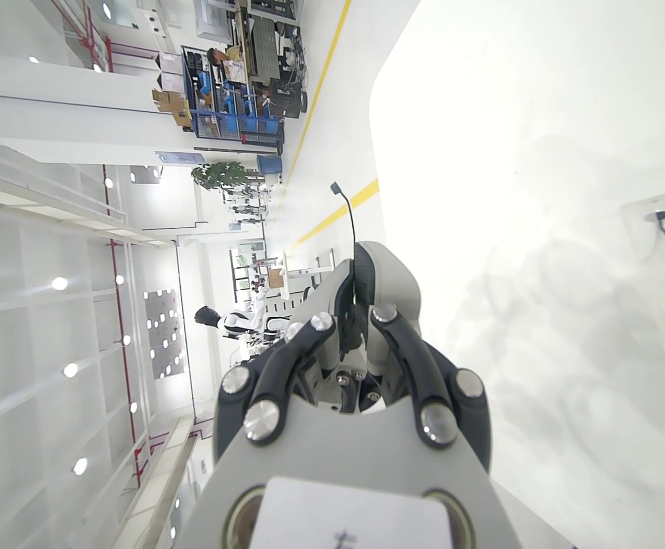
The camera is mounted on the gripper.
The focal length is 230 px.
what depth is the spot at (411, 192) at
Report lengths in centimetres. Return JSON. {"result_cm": 35.1}
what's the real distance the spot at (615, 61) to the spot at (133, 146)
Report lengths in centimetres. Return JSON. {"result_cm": 578.3}
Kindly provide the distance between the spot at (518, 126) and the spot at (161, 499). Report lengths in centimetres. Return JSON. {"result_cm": 734.8}
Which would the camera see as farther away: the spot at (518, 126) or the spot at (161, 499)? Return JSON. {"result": "spot at (161, 499)"}
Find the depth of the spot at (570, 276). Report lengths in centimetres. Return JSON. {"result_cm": 18.2}
